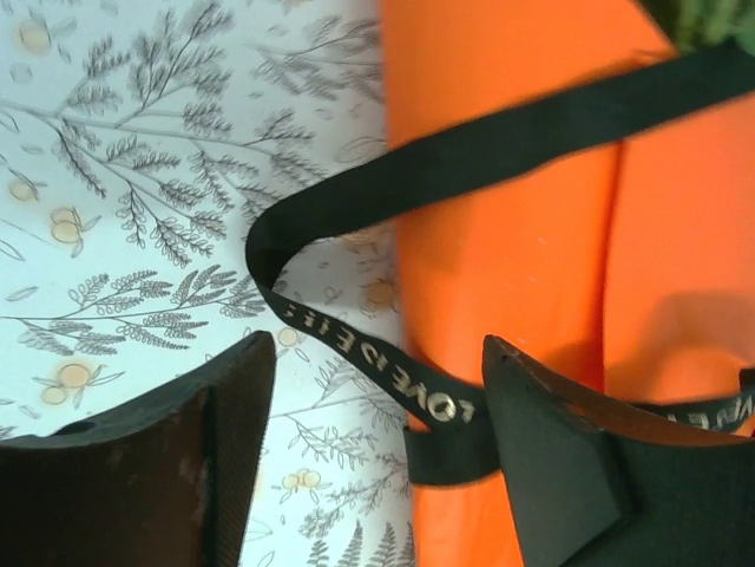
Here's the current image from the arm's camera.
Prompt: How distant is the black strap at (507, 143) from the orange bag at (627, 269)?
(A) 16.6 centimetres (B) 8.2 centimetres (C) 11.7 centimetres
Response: B

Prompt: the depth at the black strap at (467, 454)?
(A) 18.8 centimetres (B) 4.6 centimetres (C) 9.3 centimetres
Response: A

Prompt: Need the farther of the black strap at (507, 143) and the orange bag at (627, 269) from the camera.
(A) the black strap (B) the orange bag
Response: B

